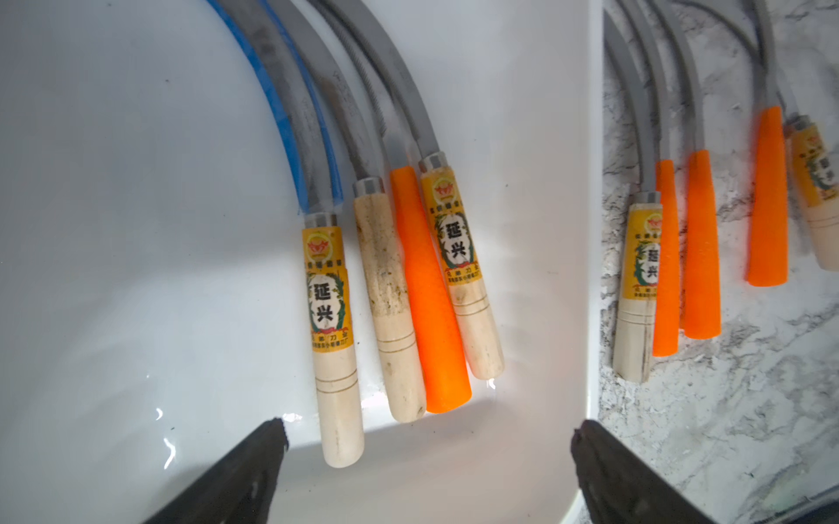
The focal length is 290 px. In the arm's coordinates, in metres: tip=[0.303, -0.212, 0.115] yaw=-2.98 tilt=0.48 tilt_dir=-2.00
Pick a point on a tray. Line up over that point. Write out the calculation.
Tray: pixel (136, 226)
Where the gripper would land: (386, 350)
Gap right in the image ≈ -0.123 m
Gap up in the image ≈ 0.066 m
Image right, in the arm's axes = (cos(yaw), sin(yaw)) = (cos(-2.98), sin(-2.98)) = (-0.987, -0.161)
Image up, in the arm's axes = (-sin(yaw), cos(yaw)) = (0.161, -0.987)
Move = gap right × image right + gap up × image up = -0.123 × (-0.987, -0.161) + 0.066 × (0.161, -0.987) = (0.132, -0.045) m
Goal = tip + move = (0.303, -0.212) + (0.132, -0.045) = (0.435, -0.257) m
Distance to move = √(0.132² + (-0.045)²) = 0.139 m
Already lined up (within 0.02 m)? 0.139 ≥ 0.02, so no
